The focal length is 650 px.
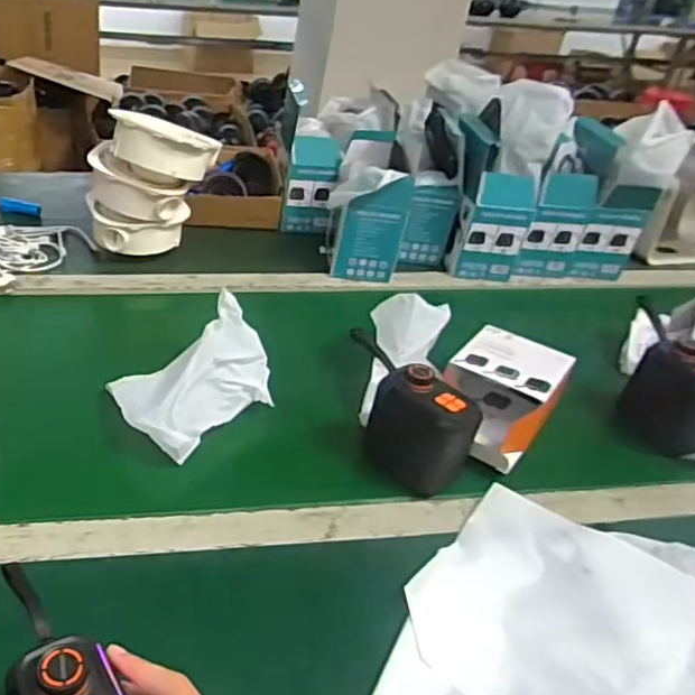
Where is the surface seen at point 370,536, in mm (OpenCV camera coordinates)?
(12, 161, 564)

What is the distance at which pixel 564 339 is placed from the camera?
103.4 centimetres

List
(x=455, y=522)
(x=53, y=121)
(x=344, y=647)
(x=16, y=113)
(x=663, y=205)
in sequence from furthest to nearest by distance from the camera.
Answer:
(x=53, y=121) → (x=16, y=113) → (x=663, y=205) → (x=455, y=522) → (x=344, y=647)

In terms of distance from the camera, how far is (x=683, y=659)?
0.50m

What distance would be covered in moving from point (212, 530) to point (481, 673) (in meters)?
0.22

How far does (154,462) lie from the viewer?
622 millimetres

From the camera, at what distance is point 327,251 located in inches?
41.58

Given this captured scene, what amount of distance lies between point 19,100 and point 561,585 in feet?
6.37

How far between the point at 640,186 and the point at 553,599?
71.3cm

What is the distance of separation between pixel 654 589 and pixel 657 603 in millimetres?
14

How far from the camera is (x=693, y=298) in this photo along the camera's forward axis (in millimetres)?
914

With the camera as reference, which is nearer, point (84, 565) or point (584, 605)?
point (84, 565)

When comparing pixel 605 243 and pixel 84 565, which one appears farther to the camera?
pixel 605 243

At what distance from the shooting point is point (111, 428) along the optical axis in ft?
2.04

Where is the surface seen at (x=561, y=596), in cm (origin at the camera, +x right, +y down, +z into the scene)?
(15.2, 19.2, 53.9)

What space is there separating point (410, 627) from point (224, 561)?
14.5 cm

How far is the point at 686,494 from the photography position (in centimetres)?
68.9

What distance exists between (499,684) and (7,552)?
37.0 cm

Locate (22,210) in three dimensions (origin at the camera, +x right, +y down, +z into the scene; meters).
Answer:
(-0.528, -0.223, 0.969)

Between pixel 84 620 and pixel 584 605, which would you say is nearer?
pixel 84 620

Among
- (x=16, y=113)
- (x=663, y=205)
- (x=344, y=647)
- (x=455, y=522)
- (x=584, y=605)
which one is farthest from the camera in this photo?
(x=16, y=113)

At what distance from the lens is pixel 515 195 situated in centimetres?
100.0

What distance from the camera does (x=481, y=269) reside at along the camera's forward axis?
103.8 centimetres
